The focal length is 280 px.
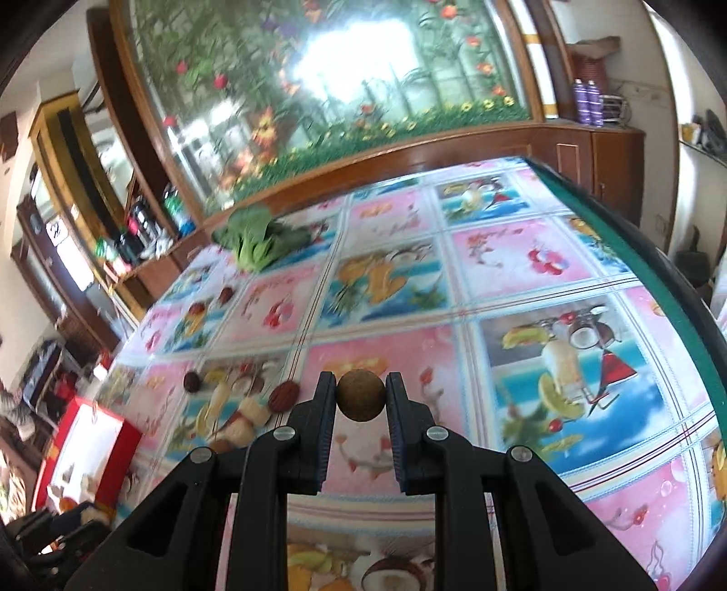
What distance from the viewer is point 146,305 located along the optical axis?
173.9 centimetres

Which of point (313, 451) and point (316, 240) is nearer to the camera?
point (313, 451)

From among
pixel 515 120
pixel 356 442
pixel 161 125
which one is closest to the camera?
pixel 356 442

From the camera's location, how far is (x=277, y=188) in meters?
1.165

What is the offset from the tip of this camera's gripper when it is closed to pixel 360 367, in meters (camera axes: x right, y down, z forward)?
(-0.001, 0.009, 0.083)

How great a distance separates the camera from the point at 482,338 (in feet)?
0.626

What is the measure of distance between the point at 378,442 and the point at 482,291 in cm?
15.2

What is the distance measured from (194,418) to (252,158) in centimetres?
128.0

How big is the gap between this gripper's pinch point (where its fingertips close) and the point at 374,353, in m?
0.089

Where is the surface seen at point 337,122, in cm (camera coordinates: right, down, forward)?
(-10.0, -82.6, 104.8)

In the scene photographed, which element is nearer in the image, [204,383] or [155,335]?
[204,383]

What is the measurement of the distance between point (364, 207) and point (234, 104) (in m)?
1.127

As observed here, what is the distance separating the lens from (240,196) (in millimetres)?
1263

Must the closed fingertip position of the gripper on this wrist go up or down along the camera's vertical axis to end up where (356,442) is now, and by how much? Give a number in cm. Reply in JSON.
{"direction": "down", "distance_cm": 5.0}

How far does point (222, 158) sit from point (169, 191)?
36.0 cm

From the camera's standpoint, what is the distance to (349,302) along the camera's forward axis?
0.280m

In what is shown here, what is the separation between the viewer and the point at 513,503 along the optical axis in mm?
48

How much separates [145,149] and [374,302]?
178.4 cm

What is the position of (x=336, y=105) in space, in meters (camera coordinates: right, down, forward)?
(-0.105, -0.889, 0.999)

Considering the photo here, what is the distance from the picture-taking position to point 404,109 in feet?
3.249

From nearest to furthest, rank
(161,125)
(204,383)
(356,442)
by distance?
(356,442) → (204,383) → (161,125)

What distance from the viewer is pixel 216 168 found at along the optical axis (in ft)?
3.885

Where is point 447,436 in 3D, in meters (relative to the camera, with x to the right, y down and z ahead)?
(0.025, 0.037, 0.071)

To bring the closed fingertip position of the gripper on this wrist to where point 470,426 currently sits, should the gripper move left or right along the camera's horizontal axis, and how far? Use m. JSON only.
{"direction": "right", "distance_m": 0.064}

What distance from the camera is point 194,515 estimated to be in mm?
40

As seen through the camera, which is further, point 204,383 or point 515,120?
point 515,120

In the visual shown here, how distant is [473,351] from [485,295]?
0.200 feet
